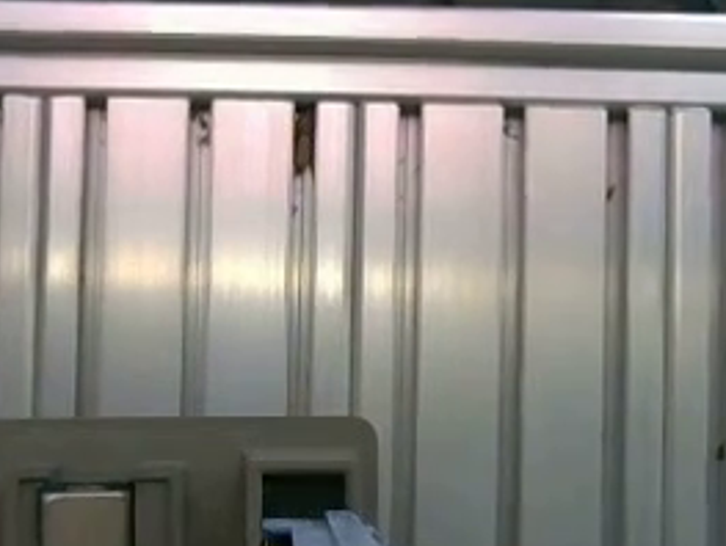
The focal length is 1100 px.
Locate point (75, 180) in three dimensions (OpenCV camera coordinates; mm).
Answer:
(-110, -35, 417)

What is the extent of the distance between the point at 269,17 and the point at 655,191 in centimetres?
16.2

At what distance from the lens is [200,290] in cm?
41.7

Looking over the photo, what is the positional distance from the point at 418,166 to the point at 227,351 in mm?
102

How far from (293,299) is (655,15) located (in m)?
0.176

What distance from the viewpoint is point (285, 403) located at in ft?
1.346

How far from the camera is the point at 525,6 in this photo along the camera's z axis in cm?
132.3

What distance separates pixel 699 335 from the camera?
0.428 metres

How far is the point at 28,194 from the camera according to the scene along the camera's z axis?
0.415 m

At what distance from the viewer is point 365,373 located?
0.415m

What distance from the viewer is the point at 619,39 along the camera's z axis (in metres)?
0.438

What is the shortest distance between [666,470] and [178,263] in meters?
0.202

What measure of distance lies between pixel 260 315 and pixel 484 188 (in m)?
0.098

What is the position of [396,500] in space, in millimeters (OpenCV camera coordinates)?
(12, 86, 410)

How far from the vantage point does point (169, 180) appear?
420 millimetres

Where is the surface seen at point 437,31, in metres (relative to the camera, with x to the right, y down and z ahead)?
(0.028, -0.091, 0.433)

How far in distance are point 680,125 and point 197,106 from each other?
186mm

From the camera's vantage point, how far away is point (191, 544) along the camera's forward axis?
392mm
